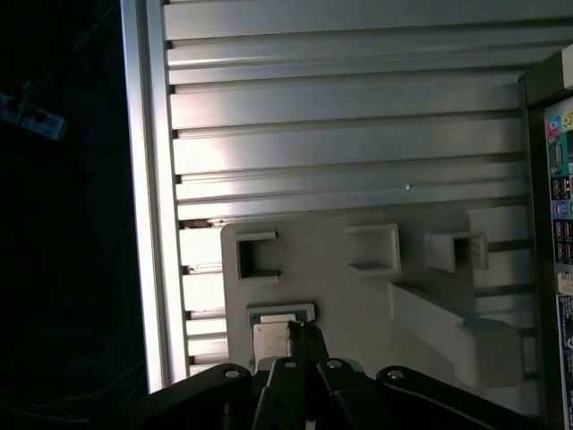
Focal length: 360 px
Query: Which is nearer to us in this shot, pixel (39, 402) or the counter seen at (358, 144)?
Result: counter seen at (358, 144)
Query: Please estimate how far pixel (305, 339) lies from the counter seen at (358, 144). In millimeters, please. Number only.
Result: 210
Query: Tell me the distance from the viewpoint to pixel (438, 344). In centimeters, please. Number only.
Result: 22
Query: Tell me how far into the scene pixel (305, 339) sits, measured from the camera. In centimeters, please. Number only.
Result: 15
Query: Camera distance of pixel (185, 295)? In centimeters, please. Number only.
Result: 31
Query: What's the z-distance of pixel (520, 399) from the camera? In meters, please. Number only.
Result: 0.32
